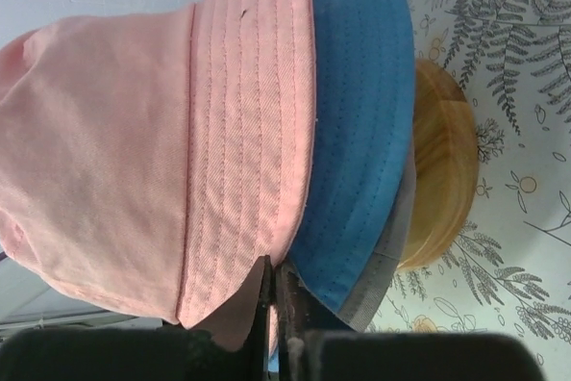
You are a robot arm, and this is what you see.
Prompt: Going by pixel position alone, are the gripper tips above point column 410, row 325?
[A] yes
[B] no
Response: [A]

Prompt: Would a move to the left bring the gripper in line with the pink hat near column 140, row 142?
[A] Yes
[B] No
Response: [A]

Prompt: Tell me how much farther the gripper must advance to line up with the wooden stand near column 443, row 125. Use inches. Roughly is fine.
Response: 4 inches

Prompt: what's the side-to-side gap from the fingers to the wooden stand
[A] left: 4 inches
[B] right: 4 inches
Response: [B]

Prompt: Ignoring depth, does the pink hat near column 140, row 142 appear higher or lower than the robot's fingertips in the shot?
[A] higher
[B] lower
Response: [A]

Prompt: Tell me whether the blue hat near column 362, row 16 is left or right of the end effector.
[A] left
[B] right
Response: [B]

